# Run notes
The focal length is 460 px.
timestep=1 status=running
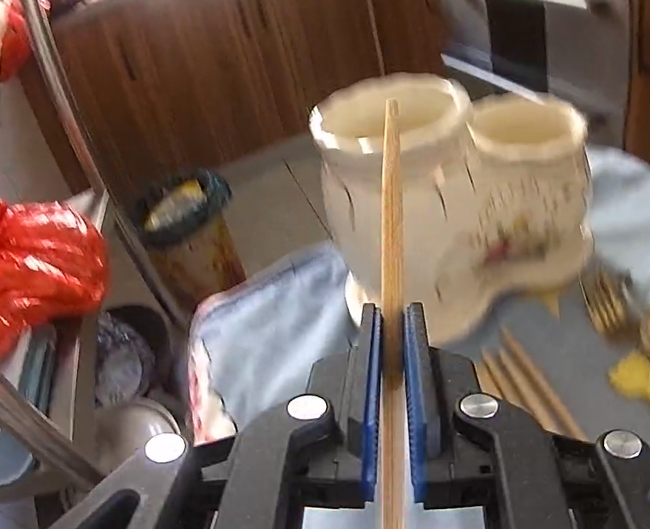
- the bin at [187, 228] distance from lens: 96.9 cm
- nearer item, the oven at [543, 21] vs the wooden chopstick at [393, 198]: the wooden chopstick
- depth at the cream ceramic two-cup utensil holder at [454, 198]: 21.4 cm
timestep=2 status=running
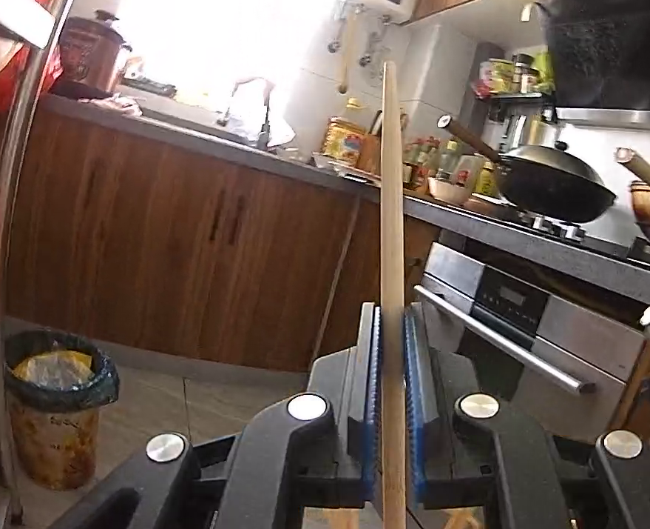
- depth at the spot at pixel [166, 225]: 130.4 cm
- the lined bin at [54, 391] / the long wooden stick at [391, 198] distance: 84.3 cm
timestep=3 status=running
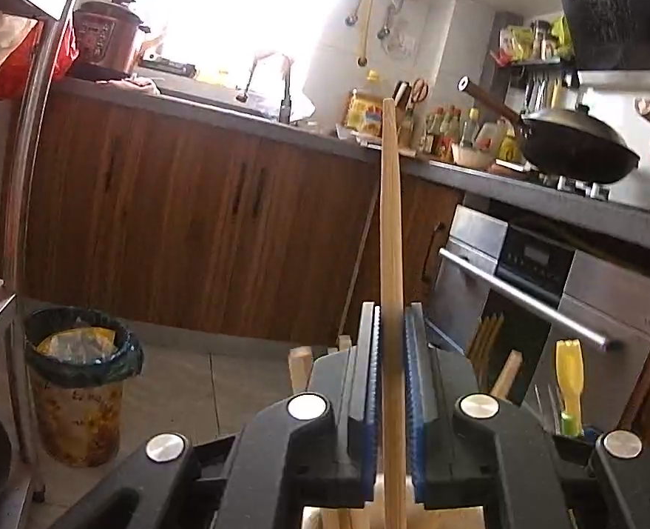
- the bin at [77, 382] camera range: 75.9 cm
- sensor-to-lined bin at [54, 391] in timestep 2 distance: 72.7 cm
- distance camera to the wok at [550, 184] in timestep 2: 95.9 cm
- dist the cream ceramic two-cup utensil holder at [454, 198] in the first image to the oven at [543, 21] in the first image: 69.9 cm
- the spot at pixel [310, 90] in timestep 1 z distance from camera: 149.8 cm
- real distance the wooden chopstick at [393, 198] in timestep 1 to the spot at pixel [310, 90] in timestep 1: 147.4 cm
